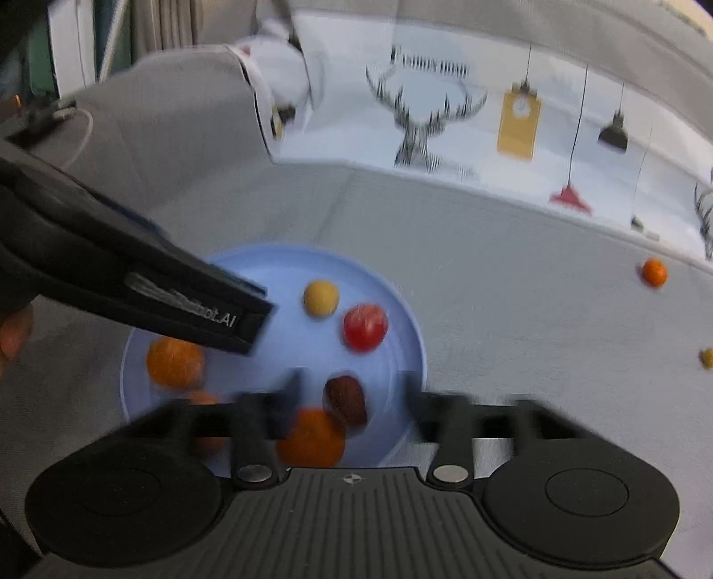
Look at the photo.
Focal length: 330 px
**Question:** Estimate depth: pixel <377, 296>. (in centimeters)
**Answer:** The camera is 24.4 cm from pixel <377, 296>.

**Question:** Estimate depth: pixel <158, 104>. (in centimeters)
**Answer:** The camera is 25.3 cm from pixel <158, 104>.

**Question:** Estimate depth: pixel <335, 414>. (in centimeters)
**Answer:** The camera is 17.1 cm from pixel <335, 414>.

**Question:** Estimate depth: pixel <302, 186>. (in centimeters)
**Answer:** The camera is 38.8 cm from pixel <302, 186>.

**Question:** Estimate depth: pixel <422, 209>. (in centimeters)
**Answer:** The camera is 37.0 cm from pixel <422, 209>.

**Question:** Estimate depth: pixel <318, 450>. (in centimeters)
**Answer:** The camera is 15.9 cm from pixel <318, 450>.

